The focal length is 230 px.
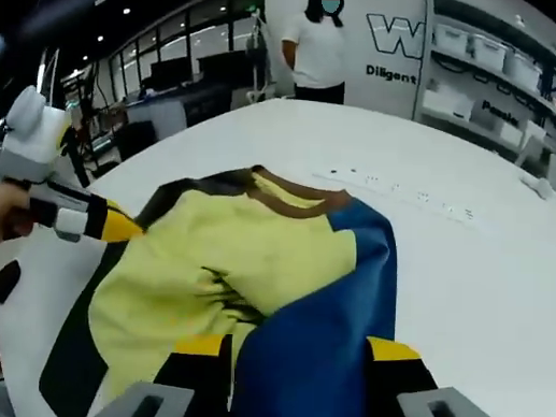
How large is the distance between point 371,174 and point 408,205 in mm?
89

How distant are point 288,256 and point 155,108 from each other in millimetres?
2324

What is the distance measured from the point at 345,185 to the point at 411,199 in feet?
0.33

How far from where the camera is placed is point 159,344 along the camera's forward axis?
11.7 centimetres

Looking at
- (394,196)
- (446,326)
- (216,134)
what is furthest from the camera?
(216,134)

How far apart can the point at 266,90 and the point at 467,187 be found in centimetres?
223.2

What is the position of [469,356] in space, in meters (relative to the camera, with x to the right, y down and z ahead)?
(0.158, 0.117, 0.106)

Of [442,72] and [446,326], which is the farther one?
[442,72]

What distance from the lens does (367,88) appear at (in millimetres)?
2052

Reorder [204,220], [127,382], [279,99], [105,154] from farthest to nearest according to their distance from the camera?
[105,154]
[279,99]
[204,220]
[127,382]

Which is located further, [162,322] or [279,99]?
[279,99]

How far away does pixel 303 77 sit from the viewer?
4.360 feet

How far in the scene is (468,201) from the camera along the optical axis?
0.937 ft

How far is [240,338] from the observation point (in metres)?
0.14

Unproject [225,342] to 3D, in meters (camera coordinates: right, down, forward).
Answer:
(-0.026, 0.063, 0.093)

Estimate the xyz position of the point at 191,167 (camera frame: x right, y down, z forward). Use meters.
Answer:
(-0.156, -0.078, 0.390)

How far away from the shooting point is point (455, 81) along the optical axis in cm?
147.0

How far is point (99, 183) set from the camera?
15.55 inches

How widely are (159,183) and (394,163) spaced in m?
0.42

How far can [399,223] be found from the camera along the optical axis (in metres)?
0.25

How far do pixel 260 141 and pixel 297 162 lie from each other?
0.443 ft

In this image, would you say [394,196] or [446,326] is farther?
[394,196]

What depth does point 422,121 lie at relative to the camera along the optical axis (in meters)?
1.68
